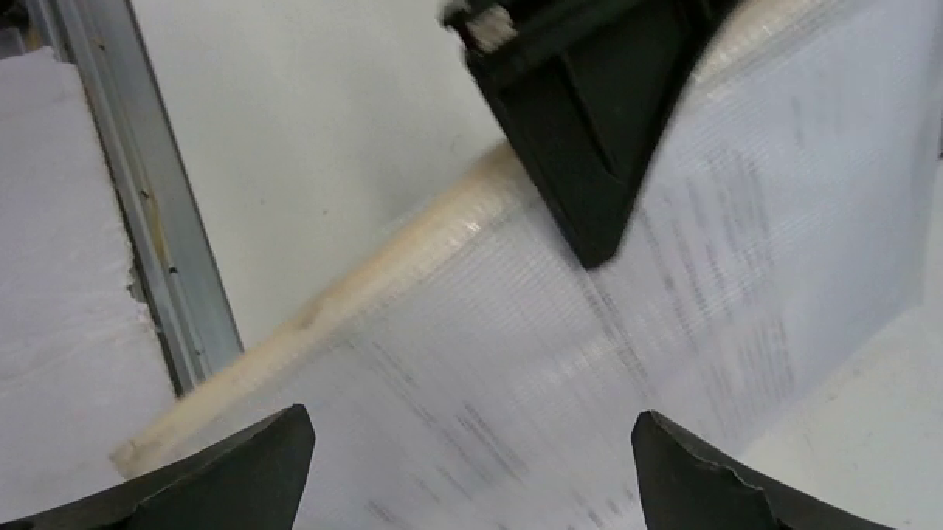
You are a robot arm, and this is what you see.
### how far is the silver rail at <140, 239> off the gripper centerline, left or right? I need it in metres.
0.21 m to the left.

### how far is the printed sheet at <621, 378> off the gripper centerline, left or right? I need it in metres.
0.06 m to the right.

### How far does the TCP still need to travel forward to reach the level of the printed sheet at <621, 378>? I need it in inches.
About 3 in.

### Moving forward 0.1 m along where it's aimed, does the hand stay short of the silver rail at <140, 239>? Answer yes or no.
Yes.

